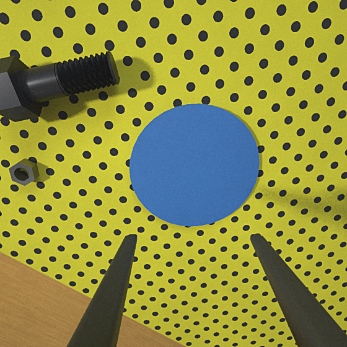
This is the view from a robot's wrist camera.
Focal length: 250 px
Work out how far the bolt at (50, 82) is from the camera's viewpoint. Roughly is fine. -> It's roughly 0.14 m from the lens.
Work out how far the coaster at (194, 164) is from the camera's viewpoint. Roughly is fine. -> It's roughly 0.19 m from the lens.
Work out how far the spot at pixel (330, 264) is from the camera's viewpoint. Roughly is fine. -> It's roughly 0.24 m from the lens.
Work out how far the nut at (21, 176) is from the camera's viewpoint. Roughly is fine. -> It's roughly 0.19 m from the lens.
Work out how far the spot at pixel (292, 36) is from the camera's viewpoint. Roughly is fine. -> It's roughly 0.17 m from the lens.
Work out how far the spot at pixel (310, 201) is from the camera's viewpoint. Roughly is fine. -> It's roughly 0.21 m from the lens.
